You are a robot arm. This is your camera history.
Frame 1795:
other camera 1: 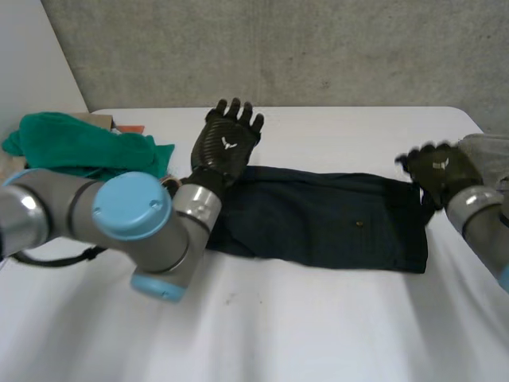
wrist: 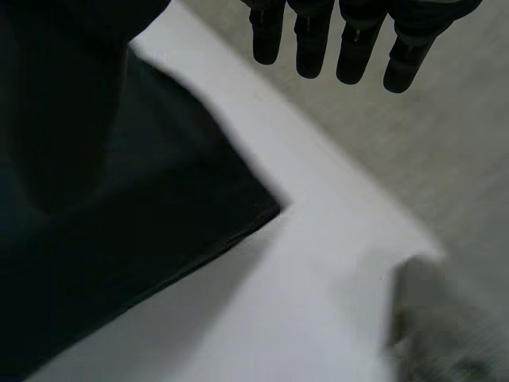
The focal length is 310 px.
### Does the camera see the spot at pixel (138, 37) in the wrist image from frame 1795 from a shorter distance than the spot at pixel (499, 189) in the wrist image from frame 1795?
yes

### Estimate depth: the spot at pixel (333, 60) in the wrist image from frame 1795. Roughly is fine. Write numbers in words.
fifty-nine centimetres

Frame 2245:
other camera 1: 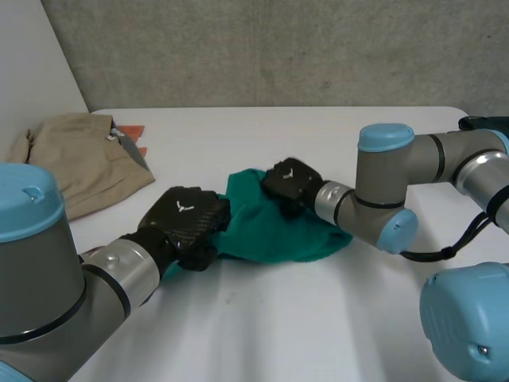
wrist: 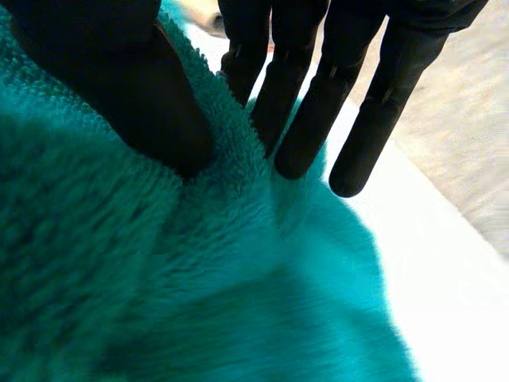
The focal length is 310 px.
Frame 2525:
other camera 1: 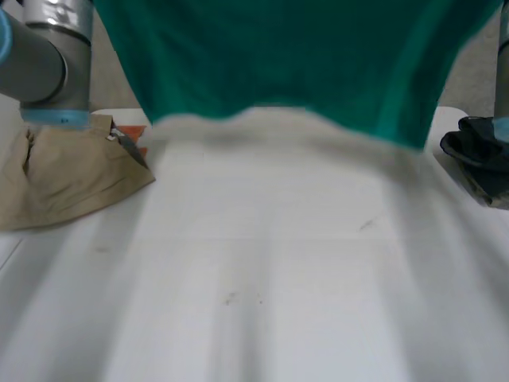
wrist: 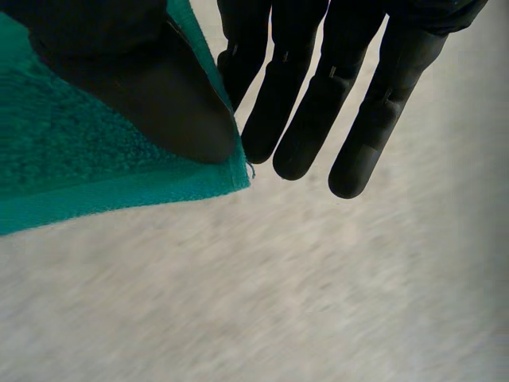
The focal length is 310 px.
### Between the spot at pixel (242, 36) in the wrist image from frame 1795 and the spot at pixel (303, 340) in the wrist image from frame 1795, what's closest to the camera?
the spot at pixel (303, 340) in the wrist image from frame 1795

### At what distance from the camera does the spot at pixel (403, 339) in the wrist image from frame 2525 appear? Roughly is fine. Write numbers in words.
eighty-three centimetres

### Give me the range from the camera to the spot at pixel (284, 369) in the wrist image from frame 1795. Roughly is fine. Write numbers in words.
twenty-two centimetres

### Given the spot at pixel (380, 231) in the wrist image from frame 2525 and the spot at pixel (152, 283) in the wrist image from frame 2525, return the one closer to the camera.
the spot at pixel (152, 283) in the wrist image from frame 2525

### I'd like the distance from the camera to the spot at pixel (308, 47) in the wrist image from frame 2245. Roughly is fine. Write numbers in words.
fourteen centimetres

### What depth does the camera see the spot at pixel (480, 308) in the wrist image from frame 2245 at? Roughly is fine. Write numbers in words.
twenty-six centimetres

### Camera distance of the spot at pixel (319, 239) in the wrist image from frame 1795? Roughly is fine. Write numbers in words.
thirty-seven centimetres

